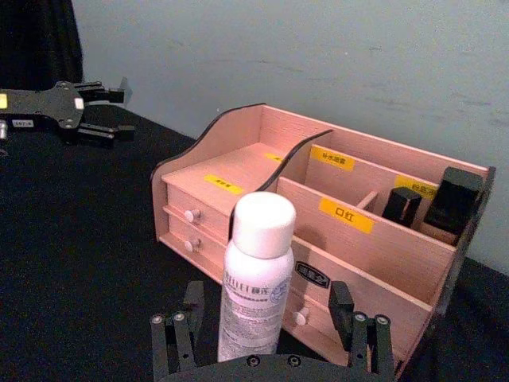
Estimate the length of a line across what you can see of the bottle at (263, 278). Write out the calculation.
True size ≈ 4.0 cm
Opposite edges: (224, 275), (289, 280)
Size in pixels = √((289 - 224)² + (280 - 275)²) = 65 px
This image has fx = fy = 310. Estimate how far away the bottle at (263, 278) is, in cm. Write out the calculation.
Depth = focal length · true size / size in pixels = 310 · 4.0 / 65 = 19.1 cm
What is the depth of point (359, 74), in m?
0.420
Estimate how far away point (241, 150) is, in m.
0.424
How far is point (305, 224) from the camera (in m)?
0.309
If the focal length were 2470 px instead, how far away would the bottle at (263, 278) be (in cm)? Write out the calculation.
Depth = focal length · true size / size in pixels = 2470 · 4.0 / 65 = 152.0 cm
